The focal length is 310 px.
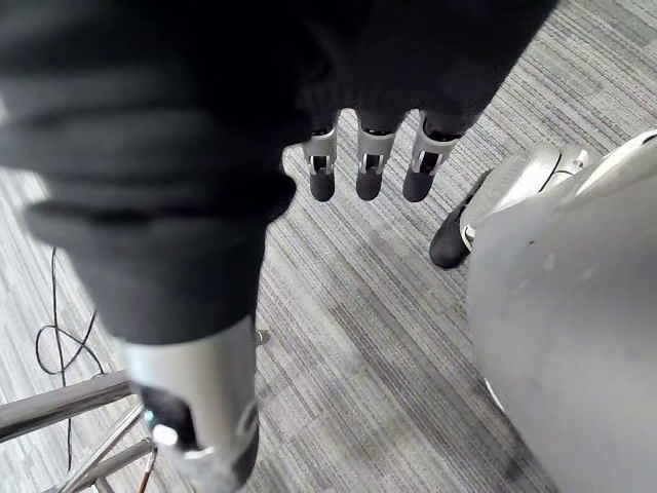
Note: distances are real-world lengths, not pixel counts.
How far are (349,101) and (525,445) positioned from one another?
25.13 inches

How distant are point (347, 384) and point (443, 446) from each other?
0.635 feet

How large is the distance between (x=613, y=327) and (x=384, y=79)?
116 millimetres

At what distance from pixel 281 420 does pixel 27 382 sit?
857 mm

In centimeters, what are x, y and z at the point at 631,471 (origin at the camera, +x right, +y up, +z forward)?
(10.1, -6.9, 9.6)

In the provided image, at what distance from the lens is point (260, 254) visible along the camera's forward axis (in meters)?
0.068

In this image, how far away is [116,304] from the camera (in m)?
0.059

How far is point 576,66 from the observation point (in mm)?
505

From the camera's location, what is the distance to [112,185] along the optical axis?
0.048 m

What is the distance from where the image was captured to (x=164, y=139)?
0.046 metres

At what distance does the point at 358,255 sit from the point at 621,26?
570mm

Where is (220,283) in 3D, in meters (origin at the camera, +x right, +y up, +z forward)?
(-0.020, -0.005, 0.062)

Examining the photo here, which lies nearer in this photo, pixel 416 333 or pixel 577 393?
pixel 577 393

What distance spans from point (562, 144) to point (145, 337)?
0.656 meters

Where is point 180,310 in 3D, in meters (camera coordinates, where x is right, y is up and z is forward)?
(-0.028, -0.010, 0.061)

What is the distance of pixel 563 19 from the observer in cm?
51.1

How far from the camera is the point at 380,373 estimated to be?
23.10 inches

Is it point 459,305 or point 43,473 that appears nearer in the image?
point 459,305

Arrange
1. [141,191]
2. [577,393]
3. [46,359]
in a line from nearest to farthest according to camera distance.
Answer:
[141,191], [577,393], [46,359]

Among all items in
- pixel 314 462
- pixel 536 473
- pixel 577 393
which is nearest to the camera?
pixel 577 393

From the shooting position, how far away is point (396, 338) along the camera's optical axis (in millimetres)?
580

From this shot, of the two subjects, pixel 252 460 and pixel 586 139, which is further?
pixel 586 139

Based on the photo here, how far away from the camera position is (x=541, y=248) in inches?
6.51
